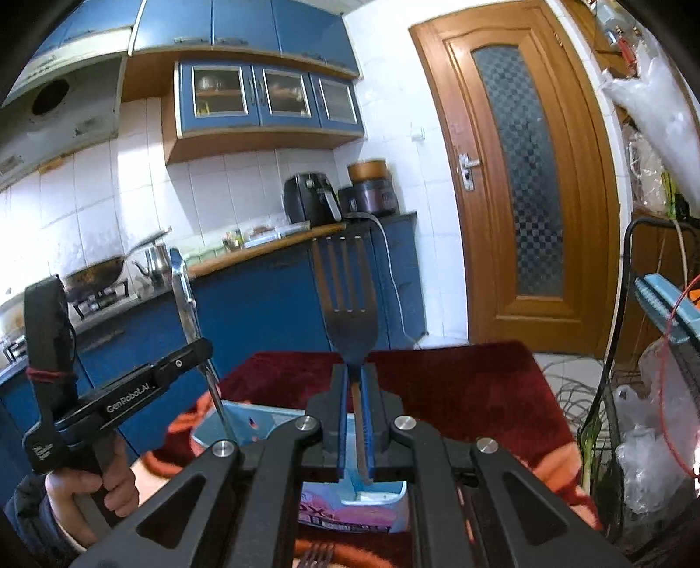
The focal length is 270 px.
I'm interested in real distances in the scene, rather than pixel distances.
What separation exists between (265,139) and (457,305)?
1383mm

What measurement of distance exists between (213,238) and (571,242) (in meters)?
1.69

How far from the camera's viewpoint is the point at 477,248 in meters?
1.20

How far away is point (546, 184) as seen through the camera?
0.88 m

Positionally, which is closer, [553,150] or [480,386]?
[480,386]

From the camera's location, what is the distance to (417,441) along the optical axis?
0.236 feet

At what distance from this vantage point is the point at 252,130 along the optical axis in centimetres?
92.0

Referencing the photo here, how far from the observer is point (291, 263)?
909mm

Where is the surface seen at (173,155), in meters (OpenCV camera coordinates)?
(-0.769, -0.643, 0.846)

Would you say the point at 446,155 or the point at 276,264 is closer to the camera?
the point at 276,264

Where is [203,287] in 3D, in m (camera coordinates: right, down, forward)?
(-0.423, -0.045, 0.689)

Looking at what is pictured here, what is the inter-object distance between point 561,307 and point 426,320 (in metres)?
0.86

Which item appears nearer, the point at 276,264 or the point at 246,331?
the point at 246,331

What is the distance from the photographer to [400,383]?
15.18 inches

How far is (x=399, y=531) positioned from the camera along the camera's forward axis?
0.17m

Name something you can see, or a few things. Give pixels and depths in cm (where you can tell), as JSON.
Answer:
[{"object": "fork", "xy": [315, 557]}, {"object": "container", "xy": [271, 422]}, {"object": "red cloth table", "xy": [460, 385], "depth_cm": 34.8}, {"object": "dark slotted spatula", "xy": [346, 289]}]

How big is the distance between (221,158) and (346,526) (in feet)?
4.82

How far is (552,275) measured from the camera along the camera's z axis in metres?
1.02
